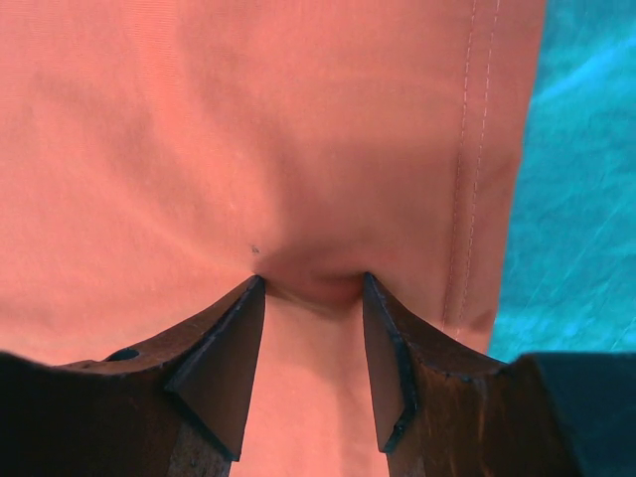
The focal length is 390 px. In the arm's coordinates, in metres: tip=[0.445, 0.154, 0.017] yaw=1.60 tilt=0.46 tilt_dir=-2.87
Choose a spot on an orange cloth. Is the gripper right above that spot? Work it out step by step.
Orange cloth: pixel (195, 146)
Going straight down, the gripper lands at: (311, 285)
Offset right in the picture ≈ -0.039 m
Offset up in the picture ≈ 0.052 m
Picture right, in the arm's axes = (cos(yaw), sin(yaw)) = (cos(1.60), sin(1.60)) = (-0.029, 1.000)
Picture up, in the arm's axes = (-sin(yaw), cos(yaw)) = (-1.000, -0.029)
Move = offset right × picture right + offset up × picture up = -0.039 × (-0.029, 1.000) + 0.052 × (-1.000, -0.029) = (-0.051, -0.041) m
Target = tip + move = (0.445, 0.154) + (-0.051, -0.041) = (0.394, 0.113) m
Distance to move = √((-0.051)² + (-0.041)²) = 0.065 m
Lined up (within 0.02 m)? 0.065 ≥ 0.02, so no
